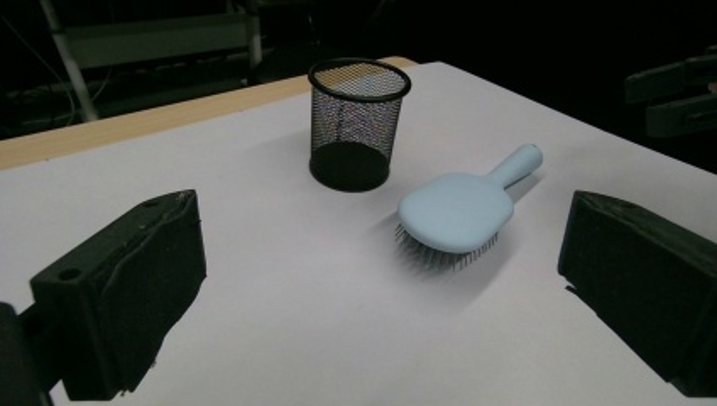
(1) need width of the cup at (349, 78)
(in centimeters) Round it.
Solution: 8 cm
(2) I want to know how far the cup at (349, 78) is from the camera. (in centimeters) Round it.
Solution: 36 cm
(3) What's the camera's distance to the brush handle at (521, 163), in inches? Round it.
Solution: 15 in
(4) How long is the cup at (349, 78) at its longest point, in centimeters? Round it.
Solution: 13 cm
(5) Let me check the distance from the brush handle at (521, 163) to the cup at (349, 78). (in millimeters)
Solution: 195 mm
